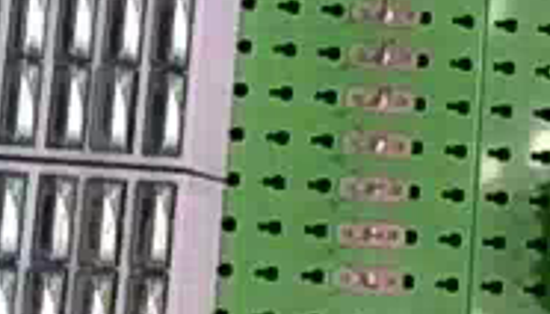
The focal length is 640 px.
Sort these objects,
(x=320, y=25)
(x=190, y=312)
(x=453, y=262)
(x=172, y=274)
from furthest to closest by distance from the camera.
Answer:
(x=320, y=25) → (x=453, y=262) → (x=190, y=312) → (x=172, y=274)

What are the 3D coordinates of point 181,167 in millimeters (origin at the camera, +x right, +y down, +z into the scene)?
(-78, 9, 582)

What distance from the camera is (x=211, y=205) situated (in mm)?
682

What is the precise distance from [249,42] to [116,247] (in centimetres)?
29.5

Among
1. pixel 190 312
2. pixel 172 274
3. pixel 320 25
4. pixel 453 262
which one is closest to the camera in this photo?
pixel 172 274

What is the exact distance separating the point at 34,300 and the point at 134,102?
187 millimetres

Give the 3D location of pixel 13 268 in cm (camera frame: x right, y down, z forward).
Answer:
(-21.5, 9.4, 58.5)

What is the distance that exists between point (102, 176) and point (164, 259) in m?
0.089

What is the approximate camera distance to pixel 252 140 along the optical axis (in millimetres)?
733

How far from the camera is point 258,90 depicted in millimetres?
738

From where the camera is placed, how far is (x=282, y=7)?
0.752 metres

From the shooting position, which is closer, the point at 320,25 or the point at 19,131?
the point at 19,131

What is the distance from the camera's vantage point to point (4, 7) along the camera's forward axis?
0.616m

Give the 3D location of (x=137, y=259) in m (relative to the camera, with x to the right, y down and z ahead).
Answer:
(-0.113, 0.087, 0.572)

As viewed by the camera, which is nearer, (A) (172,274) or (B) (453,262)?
(A) (172,274)

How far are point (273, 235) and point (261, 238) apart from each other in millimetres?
13

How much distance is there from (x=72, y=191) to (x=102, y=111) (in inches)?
2.86

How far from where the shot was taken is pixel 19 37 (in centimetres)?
61.1

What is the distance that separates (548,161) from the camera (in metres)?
0.701

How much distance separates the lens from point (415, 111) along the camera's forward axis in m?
0.712

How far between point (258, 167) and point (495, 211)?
27.0 cm

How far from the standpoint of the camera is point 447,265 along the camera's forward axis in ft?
2.261

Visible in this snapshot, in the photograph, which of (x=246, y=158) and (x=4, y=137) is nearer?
(x=4, y=137)
